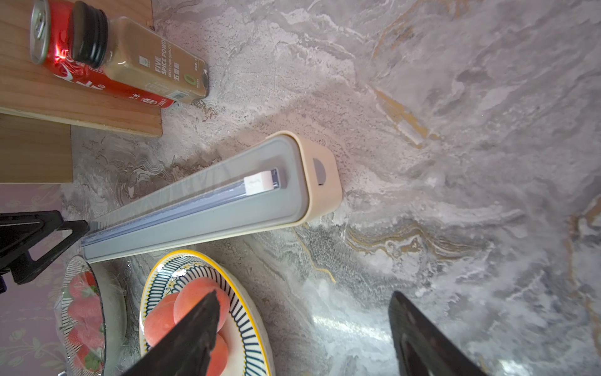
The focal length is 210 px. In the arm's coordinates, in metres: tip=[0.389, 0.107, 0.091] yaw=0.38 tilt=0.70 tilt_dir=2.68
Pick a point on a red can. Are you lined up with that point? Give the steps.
Red can: at (53, 59)
Going straight down, the gripper lands at: (352, 258)
Gap right in the picture ≈ -0.231 m
Gap up in the picture ≈ 0.153 m
Picture right, in the arm's axes = (cos(yaw), sin(yaw)) = (cos(0.38), sin(0.38)) = (0.929, 0.371)
Picture up, in the arm's axes = (-sin(yaw), cos(yaw)) = (-0.371, 0.929)
Move = gap right * picture right + gap up * picture up = -0.231 * (0.929, 0.371) + 0.153 * (-0.371, 0.929) = (-0.271, 0.056) m
Goal = tip + move = (0.389, 0.107) + (-0.271, 0.056) = (0.118, 0.163) m
Length of the move = sqrt((-0.271)^2 + 0.056^2) = 0.277 m
Lined up (within 0.02 m)? 0.277 >= 0.02, so no
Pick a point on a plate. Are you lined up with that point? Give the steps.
Plate: at (184, 265)
Going straight down, the gripper lands at: (352, 258)
Gap right in the picture ≈ -0.189 m
Gap up in the picture ≈ -0.030 m
Picture right, in the arm's axes = (cos(yaw), sin(yaw)) = (cos(0.38), sin(0.38)) = (0.929, 0.371)
Picture up, in the arm's axes = (-sin(yaw), cos(yaw)) = (-0.371, 0.929)
Move = gap right * picture right + gap up * picture up = -0.189 * (0.929, 0.371) + (-0.030) * (-0.371, 0.929) = (-0.164, -0.098) m
Goal = tip + move = (0.389, 0.107) + (-0.164, -0.098) = (0.225, 0.009) m
Length of the move = sqrt((-0.164)^2 + (-0.098)^2) = 0.191 m
Lined up (within 0.02 m)? 0.191 >= 0.02, so no
